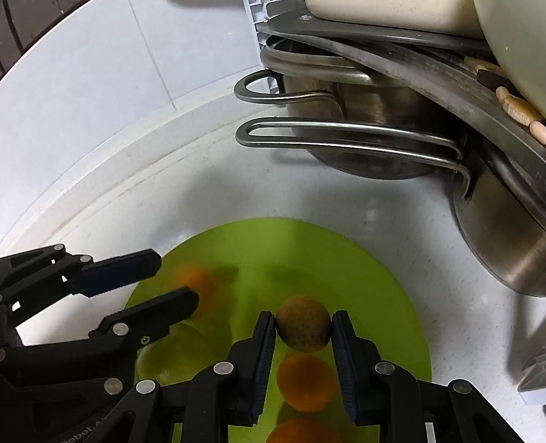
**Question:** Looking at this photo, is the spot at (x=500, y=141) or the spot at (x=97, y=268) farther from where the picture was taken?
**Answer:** The spot at (x=97, y=268) is the more distant one.

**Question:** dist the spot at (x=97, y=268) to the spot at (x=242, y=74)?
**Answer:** roughly 0.291 m

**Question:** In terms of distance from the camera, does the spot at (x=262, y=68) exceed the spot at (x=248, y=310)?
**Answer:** yes

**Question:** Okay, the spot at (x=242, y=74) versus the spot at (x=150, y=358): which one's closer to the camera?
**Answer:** The spot at (x=150, y=358) is nearer.

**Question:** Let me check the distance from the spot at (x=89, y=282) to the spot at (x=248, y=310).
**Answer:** Straight line: 0.106 m.

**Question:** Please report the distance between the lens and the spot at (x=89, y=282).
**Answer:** Around 0.116 m.

